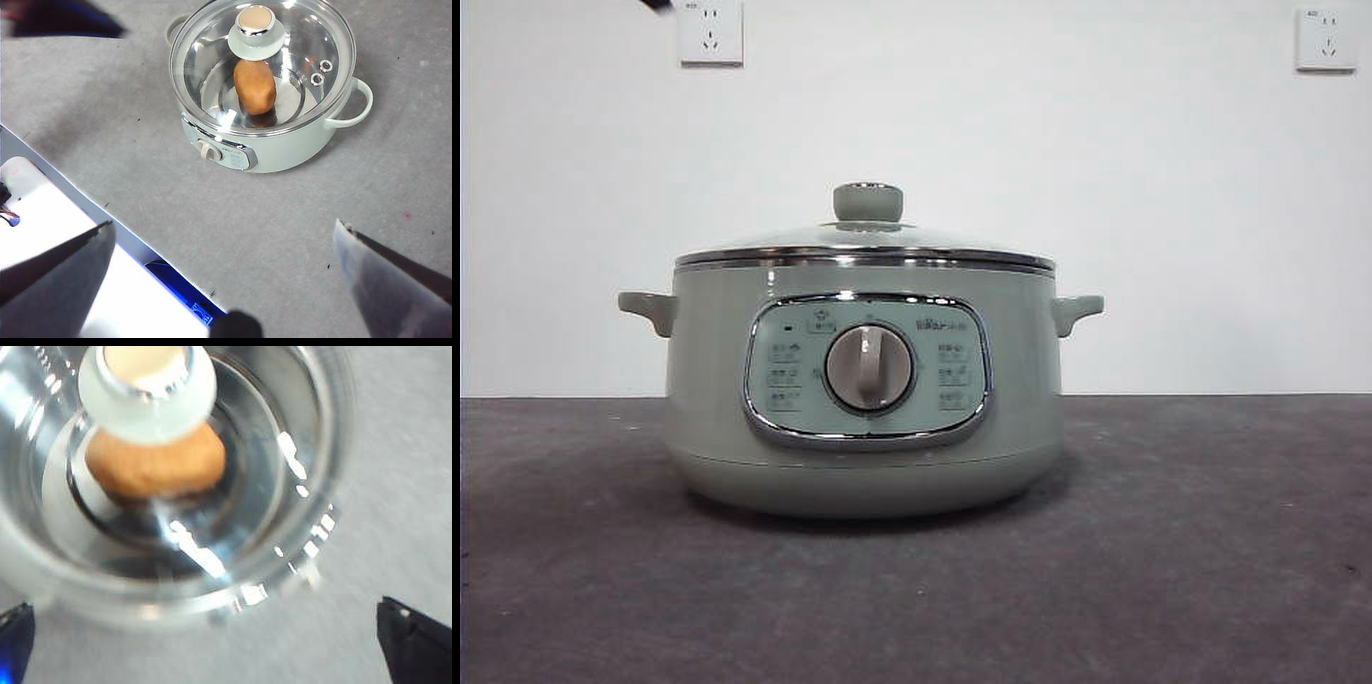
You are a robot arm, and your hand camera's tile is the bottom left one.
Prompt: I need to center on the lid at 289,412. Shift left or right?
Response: Right

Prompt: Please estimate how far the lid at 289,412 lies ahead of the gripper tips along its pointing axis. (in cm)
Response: 24.7 centimetres

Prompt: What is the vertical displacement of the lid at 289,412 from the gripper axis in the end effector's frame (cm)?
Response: 1.3 centimetres up

